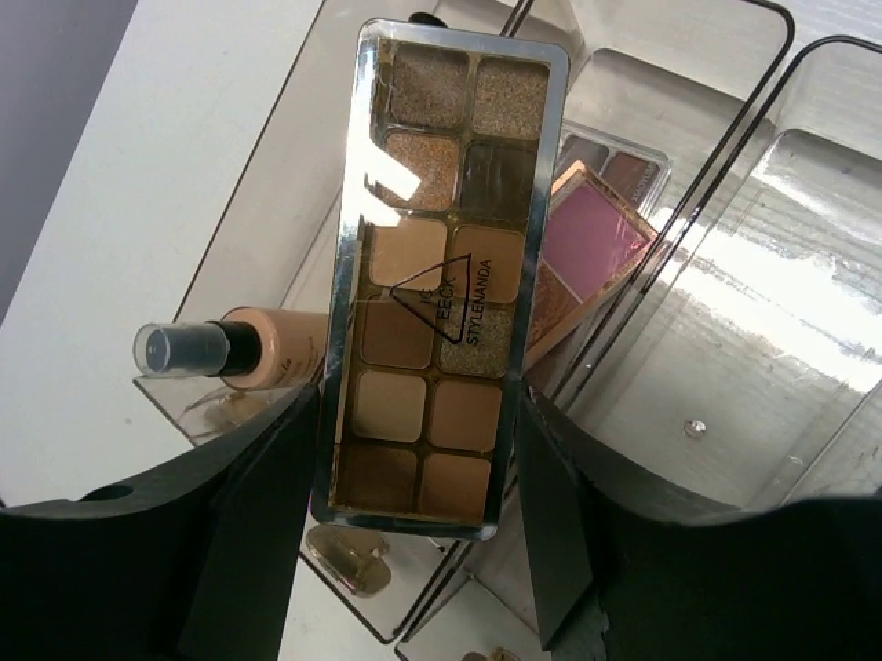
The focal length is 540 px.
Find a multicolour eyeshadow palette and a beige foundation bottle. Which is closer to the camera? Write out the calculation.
Multicolour eyeshadow palette: pixel (455, 123), depth ≈ 13.2 cm
Beige foundation bottle: pixel (258, 350), depth ≈ 22.0 cm
Comparison: 13.2 < 22.0
Closer: multicolour eyeshadow palette
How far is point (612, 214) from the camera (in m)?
0.192
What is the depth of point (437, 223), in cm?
13.5
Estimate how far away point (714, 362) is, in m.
0.201
